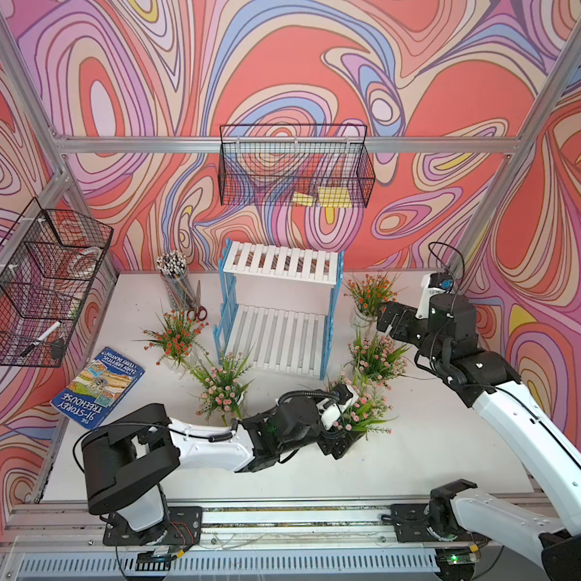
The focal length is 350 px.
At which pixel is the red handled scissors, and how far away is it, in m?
(199, 313), 1.114 m
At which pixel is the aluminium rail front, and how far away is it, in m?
(356, 540), 0.740 m
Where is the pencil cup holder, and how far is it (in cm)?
(171, 265), 98.6 cm
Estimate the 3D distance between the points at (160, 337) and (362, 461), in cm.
57.0
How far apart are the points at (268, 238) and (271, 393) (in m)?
0.51
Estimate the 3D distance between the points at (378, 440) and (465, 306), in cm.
45.5
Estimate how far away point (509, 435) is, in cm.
48.4
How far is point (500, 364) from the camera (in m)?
0.53
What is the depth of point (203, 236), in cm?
116.3
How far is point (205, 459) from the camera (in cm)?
51.2
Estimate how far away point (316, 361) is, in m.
0.98
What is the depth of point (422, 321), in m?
0.66
